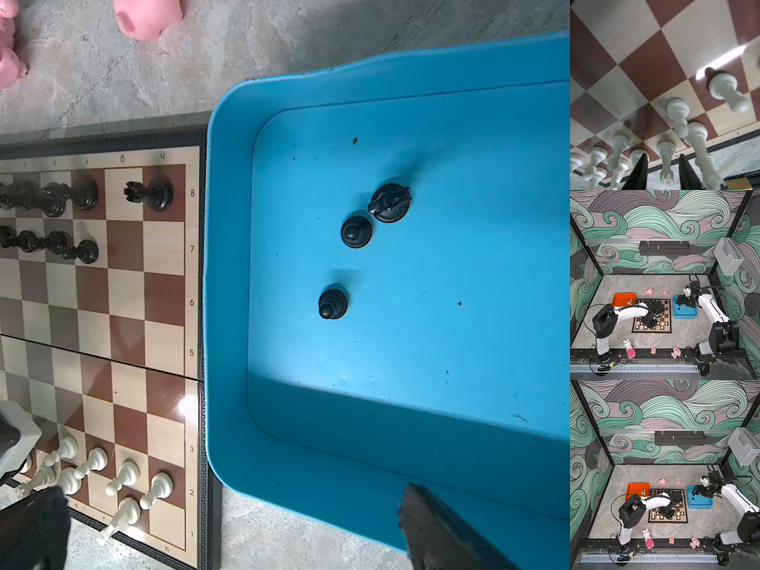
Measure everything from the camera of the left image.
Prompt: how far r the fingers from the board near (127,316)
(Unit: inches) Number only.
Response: 7.0

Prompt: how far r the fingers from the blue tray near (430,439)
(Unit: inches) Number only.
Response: 5.7

